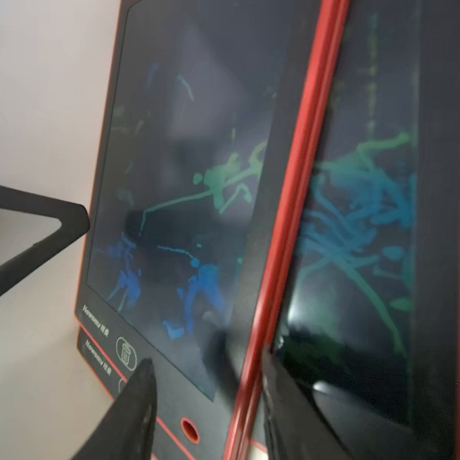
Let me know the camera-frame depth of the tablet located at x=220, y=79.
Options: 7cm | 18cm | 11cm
11cm
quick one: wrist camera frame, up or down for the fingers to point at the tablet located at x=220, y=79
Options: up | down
up
